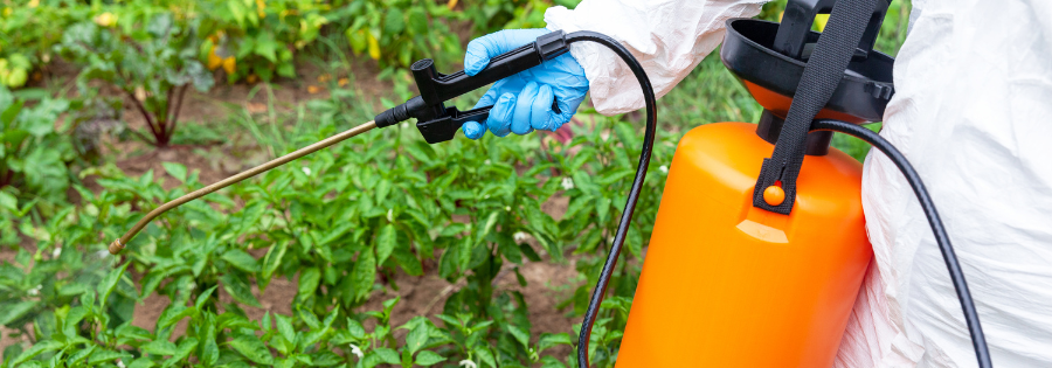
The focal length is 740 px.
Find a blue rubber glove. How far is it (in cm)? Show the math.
Location: (525, 88)
Endpoints: (464, 70), (580, 103)
Span in the image = sqrt((580 - 464)^2 + (103 - 70)^2) = 121 px
True span: about 15.7 cm
Distance from the camera = focal length * true span / span in the image = 740 * 15.7 / 121 = 96.0 cm
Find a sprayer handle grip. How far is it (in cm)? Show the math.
Location: (490, 74)
Endpoints: (420, 89), (566, 44)
Span in the image = sqrt((566 - 420)^2 + (89 - 44)^2) = 153 px
True span: about 18.8 cm
Distance from the camera = focal length * true span / span in the image = 740 * 18.8 / 153 = 90.9 cm
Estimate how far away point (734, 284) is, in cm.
84.3
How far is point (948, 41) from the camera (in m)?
0.714
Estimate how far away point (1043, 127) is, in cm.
67.5
